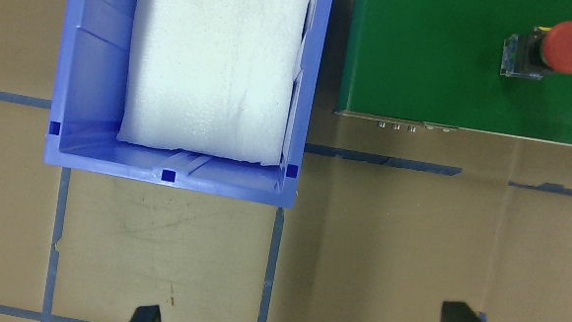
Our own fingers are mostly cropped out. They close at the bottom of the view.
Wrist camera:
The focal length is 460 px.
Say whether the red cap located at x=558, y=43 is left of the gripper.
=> No
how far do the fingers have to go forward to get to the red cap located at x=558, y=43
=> 193 mm
